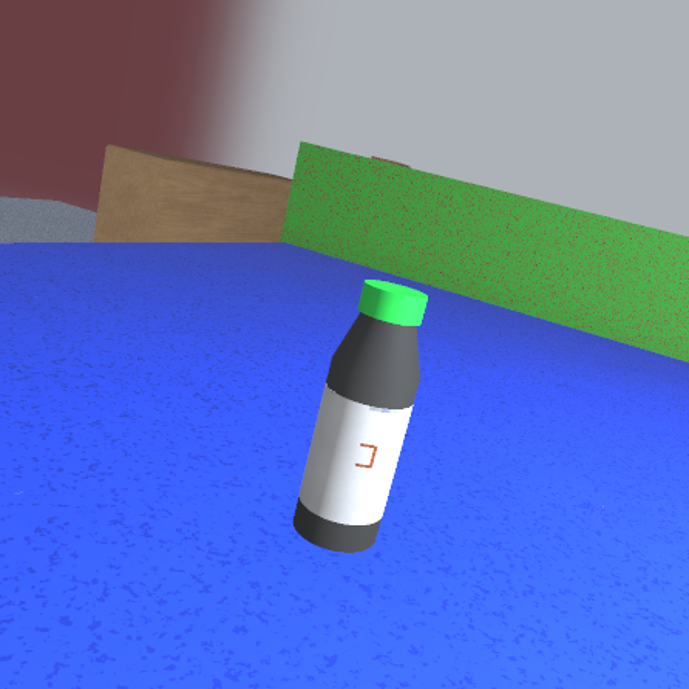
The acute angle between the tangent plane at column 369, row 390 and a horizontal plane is 90°.
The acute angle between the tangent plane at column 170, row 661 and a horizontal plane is 0°.
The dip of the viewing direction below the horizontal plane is 14°.
